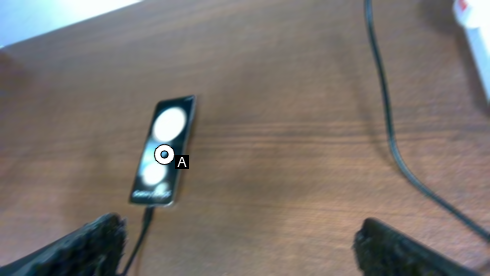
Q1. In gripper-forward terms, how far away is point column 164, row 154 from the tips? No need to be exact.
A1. 23 cm.

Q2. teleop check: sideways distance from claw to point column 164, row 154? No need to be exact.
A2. 11 cm to the left.

